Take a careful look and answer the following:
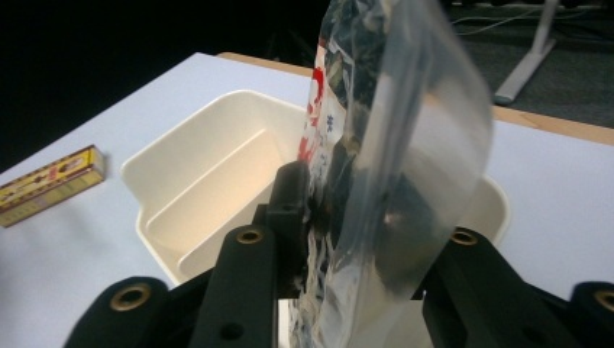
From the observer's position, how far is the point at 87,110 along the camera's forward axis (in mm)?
1049

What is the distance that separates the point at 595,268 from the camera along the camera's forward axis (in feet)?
0.649

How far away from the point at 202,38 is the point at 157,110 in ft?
3.139

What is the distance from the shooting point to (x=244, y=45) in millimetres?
1466

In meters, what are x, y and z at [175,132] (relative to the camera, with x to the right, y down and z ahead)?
(-0.107, -0.033, 0.258)

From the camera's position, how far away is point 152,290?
0.191 feet

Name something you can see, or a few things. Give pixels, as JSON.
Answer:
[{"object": "tray", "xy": [196, 180]}, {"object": "bag", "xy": [394, 145]}]

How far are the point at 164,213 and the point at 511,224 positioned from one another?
25.9cm

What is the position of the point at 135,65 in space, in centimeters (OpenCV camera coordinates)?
(-61.6, -38.7, 112.6)

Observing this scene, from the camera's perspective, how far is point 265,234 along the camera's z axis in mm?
73

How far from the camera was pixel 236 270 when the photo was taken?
0.061 metres

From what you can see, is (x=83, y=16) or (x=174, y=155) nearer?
(x=174, y=155)

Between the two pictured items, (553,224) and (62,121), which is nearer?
(553,224)

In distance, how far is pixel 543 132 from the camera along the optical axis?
28.1cm

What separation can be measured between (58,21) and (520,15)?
200.5 centimetres

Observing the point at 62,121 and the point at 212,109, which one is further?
the point at 62,121

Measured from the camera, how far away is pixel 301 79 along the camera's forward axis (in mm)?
452

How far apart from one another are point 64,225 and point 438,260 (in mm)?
412
